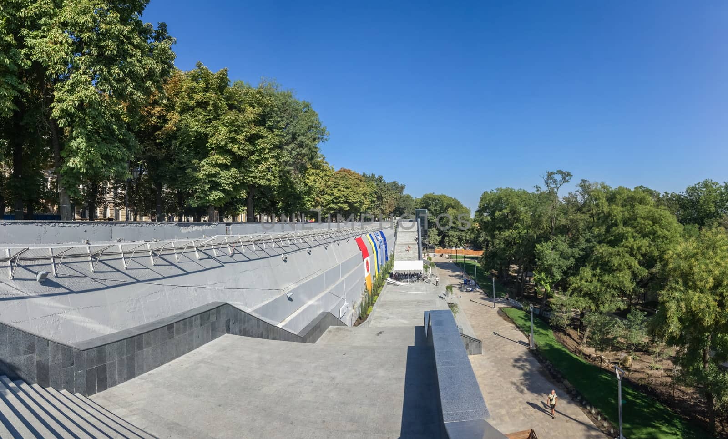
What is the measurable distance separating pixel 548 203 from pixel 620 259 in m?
11.9

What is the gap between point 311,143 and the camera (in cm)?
3425

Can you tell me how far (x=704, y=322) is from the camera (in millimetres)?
13672

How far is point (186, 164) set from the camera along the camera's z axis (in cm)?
2325

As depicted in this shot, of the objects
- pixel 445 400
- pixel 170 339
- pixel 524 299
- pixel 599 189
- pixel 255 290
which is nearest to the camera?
pixel 445 400

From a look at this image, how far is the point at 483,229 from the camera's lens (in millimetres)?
46156

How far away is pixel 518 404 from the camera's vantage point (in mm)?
16938

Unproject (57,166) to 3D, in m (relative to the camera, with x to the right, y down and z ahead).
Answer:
(-12.78, -2.22, 15.25)

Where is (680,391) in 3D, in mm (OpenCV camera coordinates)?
(16399, 8936, 18984)

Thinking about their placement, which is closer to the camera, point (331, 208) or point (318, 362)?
point (318, 362)

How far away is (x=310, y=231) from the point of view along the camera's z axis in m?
22.7

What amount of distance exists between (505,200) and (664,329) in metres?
28.2

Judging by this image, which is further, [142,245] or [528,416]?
[528,416]

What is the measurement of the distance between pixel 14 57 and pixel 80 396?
1304 cm

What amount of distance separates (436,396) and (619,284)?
2432 centimetres

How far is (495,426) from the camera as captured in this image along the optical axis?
15945mm

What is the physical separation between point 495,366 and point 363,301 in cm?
1045

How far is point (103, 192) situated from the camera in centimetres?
3070

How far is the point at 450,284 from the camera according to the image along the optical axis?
152ft

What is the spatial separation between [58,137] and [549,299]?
136ft

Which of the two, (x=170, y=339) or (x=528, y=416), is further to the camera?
(x=528, y=416)

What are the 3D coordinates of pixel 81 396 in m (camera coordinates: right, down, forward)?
(-4.62, 2.89, 5.99)

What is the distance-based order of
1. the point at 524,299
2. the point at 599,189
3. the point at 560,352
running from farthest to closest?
the point at 524,299, the point at 599,189, the point at 560,352
